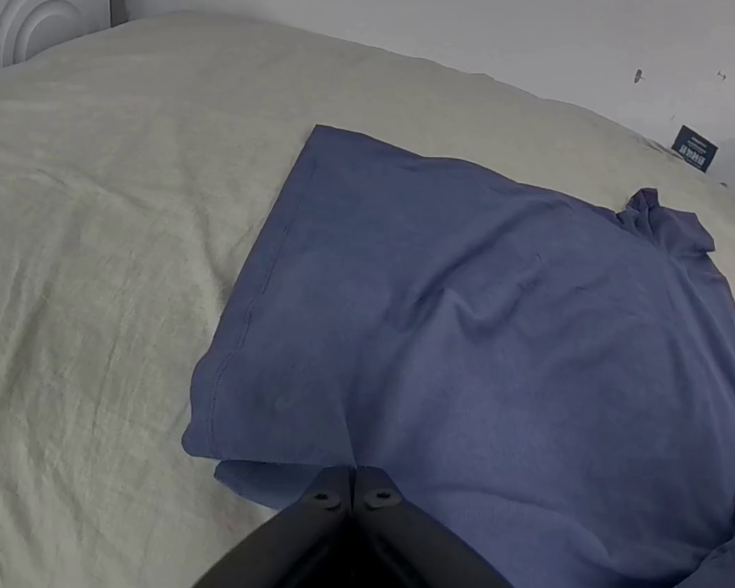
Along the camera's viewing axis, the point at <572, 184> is 529 millimeters out.
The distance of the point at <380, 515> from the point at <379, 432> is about 144 millimeters.
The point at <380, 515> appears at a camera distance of 82 millimeters.
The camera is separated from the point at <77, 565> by 133 millimeters.
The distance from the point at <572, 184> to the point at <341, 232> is 397 millimeters.
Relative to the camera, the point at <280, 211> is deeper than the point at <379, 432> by 114 millimeters.
